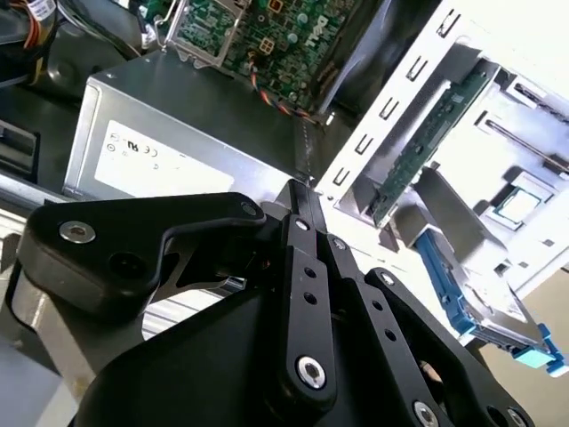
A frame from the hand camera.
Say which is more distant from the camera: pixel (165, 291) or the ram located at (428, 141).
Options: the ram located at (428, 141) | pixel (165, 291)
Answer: the ram located at (428, 141)
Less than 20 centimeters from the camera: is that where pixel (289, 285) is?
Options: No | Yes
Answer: Yes
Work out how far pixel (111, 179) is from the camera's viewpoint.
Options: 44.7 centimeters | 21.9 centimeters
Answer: 21.9 centimeters
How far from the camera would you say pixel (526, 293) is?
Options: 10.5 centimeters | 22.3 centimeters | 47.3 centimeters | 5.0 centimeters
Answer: 47.3 centimeters
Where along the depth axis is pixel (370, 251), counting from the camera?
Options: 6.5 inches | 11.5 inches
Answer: 11.5 inches
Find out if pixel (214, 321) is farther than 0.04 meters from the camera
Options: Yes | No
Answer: Yes
